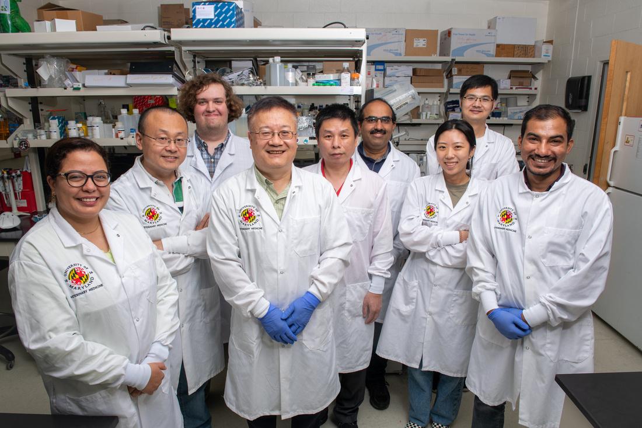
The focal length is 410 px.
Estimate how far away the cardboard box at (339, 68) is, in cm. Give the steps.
Endpoints: (322, 67), (355, 67)
True span: about 23.5 cm
Apparent span = 355 - 322 = 33 px
Depth = focal length * true span / apparent span = 410 * 23.5 / 33 = 292.0 cm
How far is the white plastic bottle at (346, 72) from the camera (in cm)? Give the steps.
Endpoints: (345, 62), (345, 86)
True span: about 14.8 cm
Apparent span = 86 - 62 = 24 px
Depth = focal length * true span / apparent span = 410 * 14.8 / 24 = 252.8 cm
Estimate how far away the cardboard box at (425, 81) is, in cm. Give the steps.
Endpoints: (411, 78), (443, 82)
True span: about 35.3 cm
Apparent span = sqrt((443 - 411)^2 + (82 - 78)^2) = 32 px
Depth = focal length * true span / apparent span = 410 * 35.3 / 32 = 452.3 cm
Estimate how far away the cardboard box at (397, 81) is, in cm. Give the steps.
Endpoints: (383, 82), (410, 80)
True span: about 29.1 cm
Apparent span = sqrt((410 - 383)^2 + (82 - 80)^2) = 27 px
Depth = focal length * true span / apparent span = 410 * 29.1 / 27 = 441.9 cm
